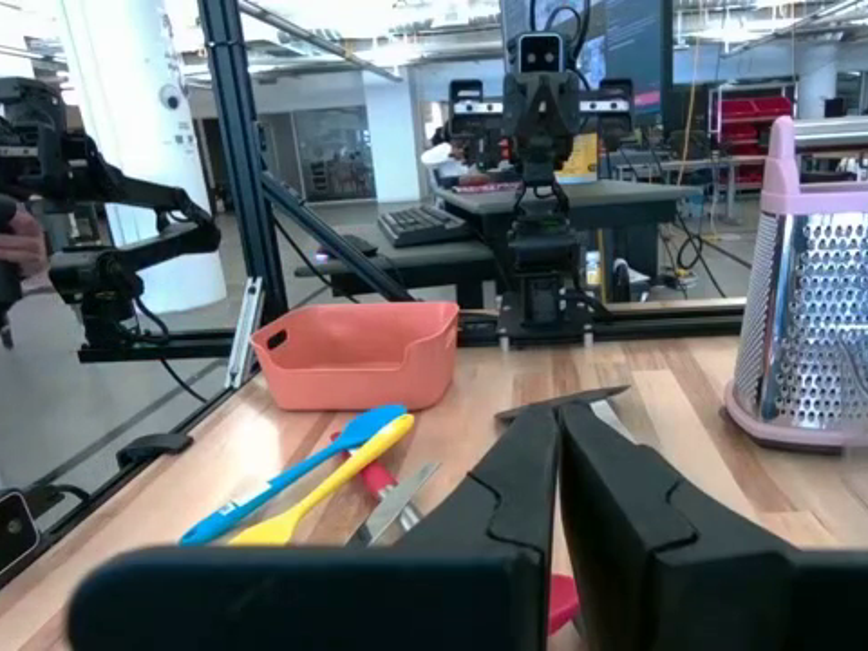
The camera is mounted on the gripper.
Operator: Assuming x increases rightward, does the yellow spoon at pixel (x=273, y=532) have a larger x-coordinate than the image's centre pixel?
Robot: no
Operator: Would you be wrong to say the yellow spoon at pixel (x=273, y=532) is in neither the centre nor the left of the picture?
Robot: yes
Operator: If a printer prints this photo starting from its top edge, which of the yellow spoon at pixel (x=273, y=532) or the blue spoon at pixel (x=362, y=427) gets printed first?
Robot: the blue spoon
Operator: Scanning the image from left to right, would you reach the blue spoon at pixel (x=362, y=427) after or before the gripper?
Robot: before
